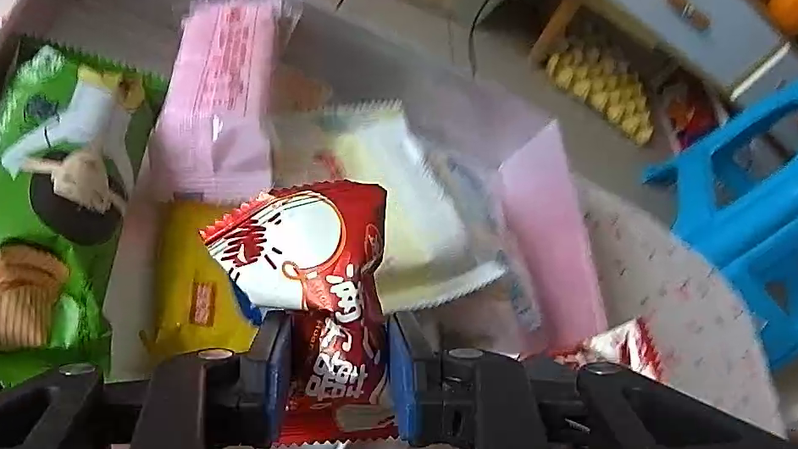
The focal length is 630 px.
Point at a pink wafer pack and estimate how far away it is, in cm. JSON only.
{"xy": [209, 141], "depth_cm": 19.6}
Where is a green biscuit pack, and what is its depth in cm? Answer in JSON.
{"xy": [12, 279], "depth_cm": 14.2}
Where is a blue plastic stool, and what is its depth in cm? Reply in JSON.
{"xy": [760, 233], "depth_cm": 80.2}
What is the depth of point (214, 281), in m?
0.190
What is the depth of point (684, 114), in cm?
131.2
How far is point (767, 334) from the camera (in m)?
0.855
